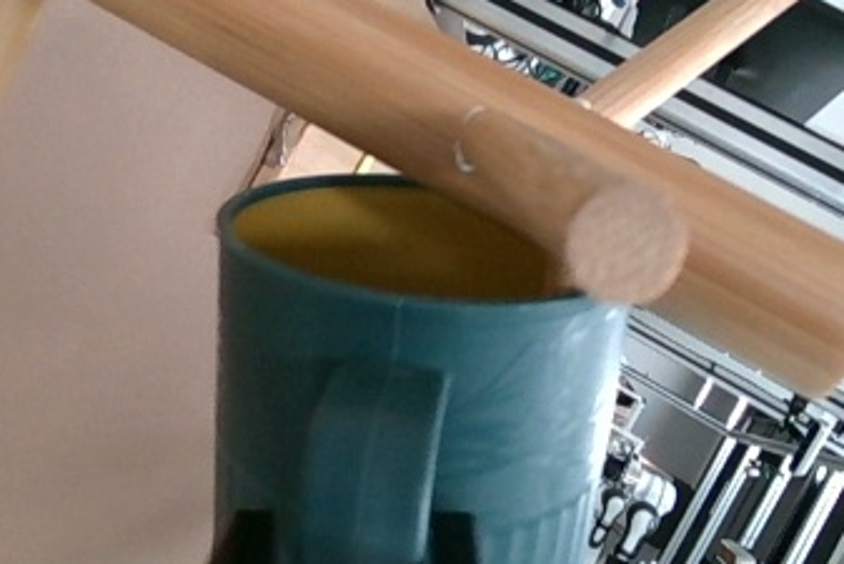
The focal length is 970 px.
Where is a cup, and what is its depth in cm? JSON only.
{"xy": [409, 374], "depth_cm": 13.6}
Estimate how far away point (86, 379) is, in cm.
62.5
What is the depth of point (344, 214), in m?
0.197
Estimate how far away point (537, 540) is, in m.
0.152
